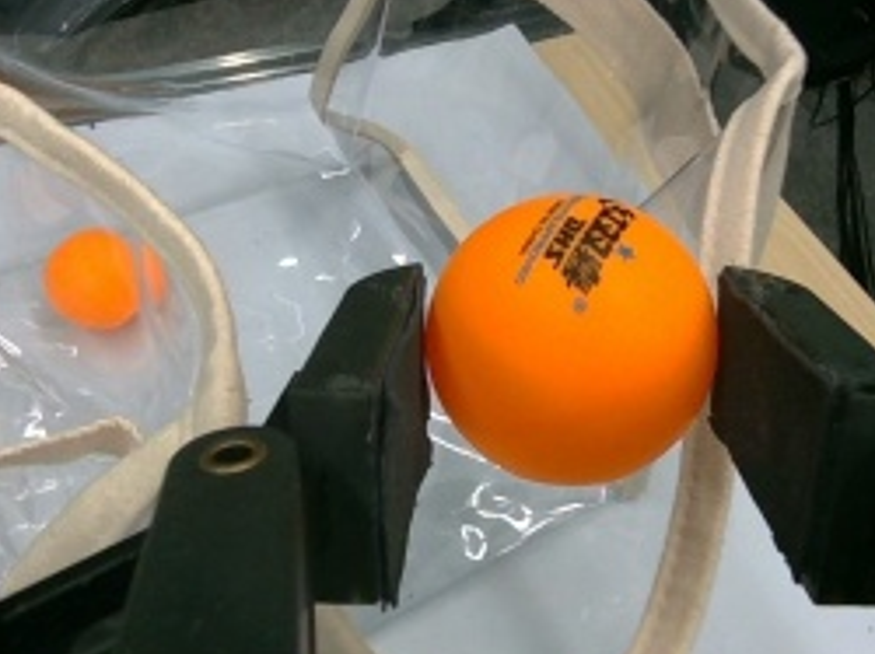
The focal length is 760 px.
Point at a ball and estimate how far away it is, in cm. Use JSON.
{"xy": [568, 340], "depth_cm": 8.5}
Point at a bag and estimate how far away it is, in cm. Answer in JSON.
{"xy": [204, 372], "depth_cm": 10.8}
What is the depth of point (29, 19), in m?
0.235
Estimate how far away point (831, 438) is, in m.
0.070
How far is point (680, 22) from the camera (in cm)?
22.2
